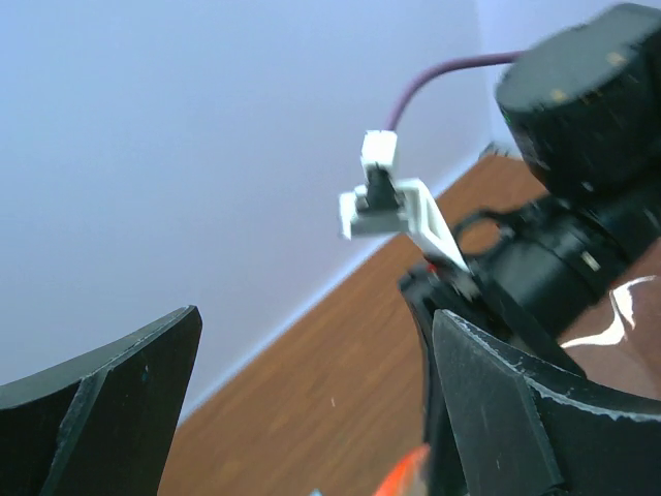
(1) Which one is more in the foreground, the spot at (283, 24) or the spot at (443, 427)?
A: the spot at (443, 427) B: the spot at (283, 24)
Solution: A
(2) Which one is more in the foreground, the spot at (602, 98) or the spot at (103, 195)?
A: the spot at (103, 195) B: the spot at (602, 98)
Solution: B
(3) Which one is more in the foreground, the spot at (65, 41) or the spot at (248, 179)?
A: the spot at (65, 41) B: the spot at (248, 179)
Solution: A
(4) Checking: how far is the spot at (639, 330) from the spot at (602, 98)?
A: 0.309 metres B: 0.090 metres C: 0.167 metres D: 0.572 metres
Solution: D
(5) what depth is the spot at (639, 330) at
A: 1.126 metres B: 0.577 metres
Solution: B
